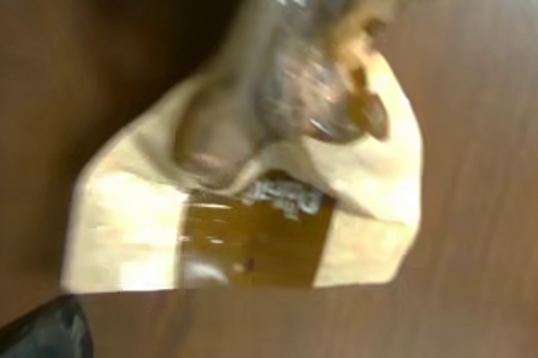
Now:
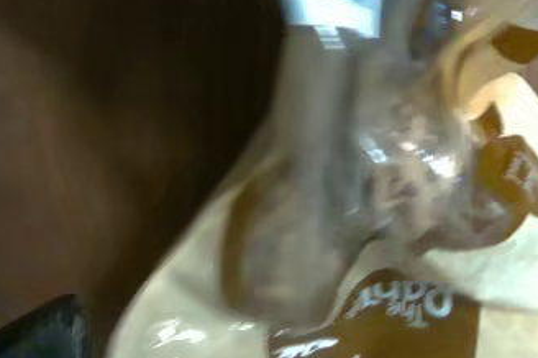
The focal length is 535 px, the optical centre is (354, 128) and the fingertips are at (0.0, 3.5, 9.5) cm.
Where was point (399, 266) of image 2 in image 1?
[287, 167]
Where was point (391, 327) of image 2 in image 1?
[273, 217]
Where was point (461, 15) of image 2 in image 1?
[348, 6]
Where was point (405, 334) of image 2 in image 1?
[282, 223]
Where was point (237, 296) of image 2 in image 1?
[180, 156]
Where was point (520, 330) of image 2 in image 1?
[359, 229]
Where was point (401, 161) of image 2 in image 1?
[300, 83]
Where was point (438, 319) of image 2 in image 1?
[306, 215]
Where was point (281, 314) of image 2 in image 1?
[205, 176]
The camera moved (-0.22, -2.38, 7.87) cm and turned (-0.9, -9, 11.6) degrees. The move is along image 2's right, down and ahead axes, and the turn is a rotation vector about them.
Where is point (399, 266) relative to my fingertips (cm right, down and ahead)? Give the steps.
Match in image 1: (287, 167)
Lens distortion: small
Without the rotation = (287, 167) rotated by (0.9, 9, -11.6) degrees = (379, 163)
Parallax in y = 163 - 266 = -103 px
Pixels from centre = 163 - 128 = 35 px
Depth = (focal length * move down - pixels from centre * move ahead) / parallax = (535 * (-2.38) - 35 * 7.87) / (-103) = (-1273.3 - 275.45) / (-103) = -1548.75 / (-103) = 15.0 cm
Right of the camera = (x - centre x) * depth / focal length = (399 - 354) * 15.0 / 535 = 1.3 cm
Down from the camera = (y - centre y) * depth / focal length = (266 - 128) * 15.0 / 535 = 3.9 cm
Offset = (right, down, depth) - fingertips = (1.3, 3.9, 15.0) - (0.0, 3.5, 9.5) = (1.3, 0.4, 5.5) cm
Is that point where the fingertips would close? no
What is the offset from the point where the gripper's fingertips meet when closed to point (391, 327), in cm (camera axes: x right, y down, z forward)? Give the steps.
Match in image 1: (273, 217)
Lens distortion: small
Without the rotation = (273, 217) rotated by (0.9, 9, -11.6) degrees = (376, 214)
Parallax in y = 214 - 327 = -113 px
Pixels from centre = 214 - 128 = 86 px
Depth = (focal length * move down - pixels from centre * move ahead) / parallax = (535 * (-2.38) - 86 * 7.87) / (-113) = (-1273.3 - 676.82) / (-113) = -1950.12 / (-113) = 17.3 cm
Right of the camera = (x - centre x) * depth / focal length = (391 - 354) * 17.3 / 535 = 1.2 cm
Down from the camera = (y - centre y) * depth / focal length = (327 - 128) * 17.3 / 535 = 6.4 cm
Offset = (right, down, depth) - fingertips = (1.2, 6.4, 17.3) - (0.0, 3.5, 9.5) = (1.2, 2.9, 7.8) cm
Is that point where the fingertips would close? no
